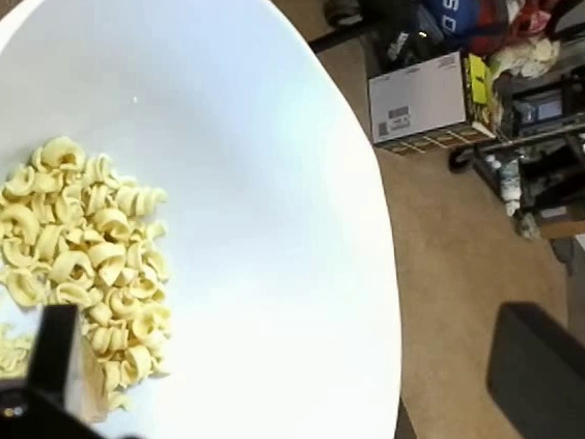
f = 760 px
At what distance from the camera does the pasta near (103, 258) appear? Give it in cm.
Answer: 41.2
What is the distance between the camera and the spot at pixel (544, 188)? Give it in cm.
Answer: 321.3
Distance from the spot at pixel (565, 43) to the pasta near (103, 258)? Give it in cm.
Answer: 233.5
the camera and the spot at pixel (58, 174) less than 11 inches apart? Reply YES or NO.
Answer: NO
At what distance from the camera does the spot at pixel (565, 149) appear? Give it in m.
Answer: 3.087
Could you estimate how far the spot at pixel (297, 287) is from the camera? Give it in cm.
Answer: 44.6
